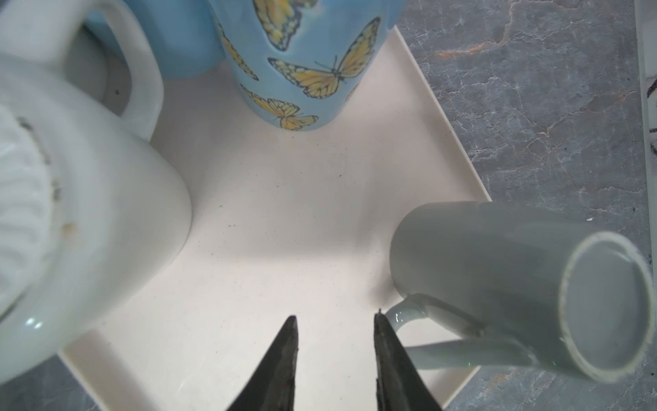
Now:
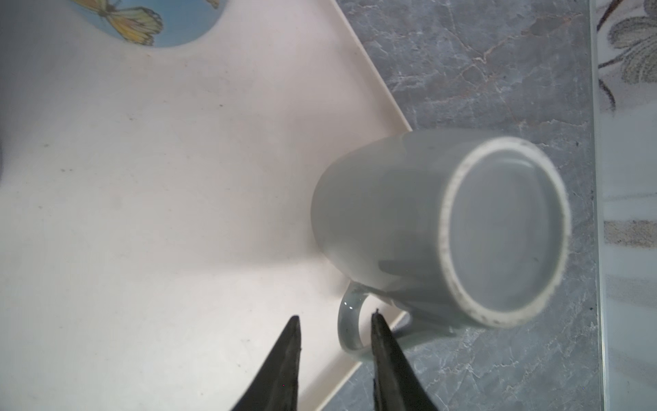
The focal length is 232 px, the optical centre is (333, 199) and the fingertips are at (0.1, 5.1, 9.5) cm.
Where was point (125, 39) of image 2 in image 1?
[281, 127]
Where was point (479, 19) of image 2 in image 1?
[543, 99]
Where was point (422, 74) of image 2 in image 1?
[495, 147]
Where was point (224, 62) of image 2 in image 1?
[344, 141]
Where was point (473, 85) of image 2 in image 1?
[538, 156]
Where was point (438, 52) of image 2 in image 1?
[508, 128]
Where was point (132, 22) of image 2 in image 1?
[298, 121]
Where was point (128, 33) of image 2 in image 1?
[288, 125]
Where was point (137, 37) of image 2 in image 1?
[291, 127]
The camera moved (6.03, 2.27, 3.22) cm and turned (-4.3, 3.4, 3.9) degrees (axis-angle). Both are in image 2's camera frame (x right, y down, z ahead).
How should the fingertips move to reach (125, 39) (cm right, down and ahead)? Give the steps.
Match in image 1: (281, 127)
Lens distortion: small
Corrected for the turn = (281, 127) rotated by (4.3, -3.4, -3.9) degrees = (259, 110)
Parallax in x = 259 - 125 = 134 px
Pixels from centre = 259 - 333 = -74 px
Depth = (focal length × move right - pixels from centre × move ahead) / parallax = (232 × 6.03 - (-74) × 3.22) / 134 = (1398.96 - (-238.28)) / 134 = 1637.24 / 134 = 12.2 cm
Right of the camera ≈ -11.0 cm
Down from the camera ≈ -7.9 cm
From the fingertips = (right, down, depth) - fingertips = (-11.0, -7.9, 12.2) - (0.1, 5.1, 9.5) = (-11.1, -13.0, 2.7) cm
Between the fingers? no
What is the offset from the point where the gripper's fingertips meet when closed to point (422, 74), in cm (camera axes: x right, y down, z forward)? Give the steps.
Match in image 1: (495, 147)
Lens distortion: small
Corrected for the turn = (495, 147) rotated by (4.3, -3.4, -3.9) degrees = (474, 120)
Parallax in x = 474 - 422 = 52 px
Pixels from centre = 474 - 333 = 141 px
Depth = (focal length × move right - pixels from centre × move ahead) / parallax = (232 × 6.03 - 141 × 3.22) / 52 = (1398.96 - 454.02) / 52 = 944.94 / 52 = 18.2 cm
Right of the camera ≈ 7.0 cm
Down from the camera ≈ -9.1 cm
From the fingertips = (right, down, depth) - fingertips = (7.0, -9.1, 18.2) - (0.1, 5.1, 9.5) = (6.9, -14.2, 8.7) cm
Between the fingers? no
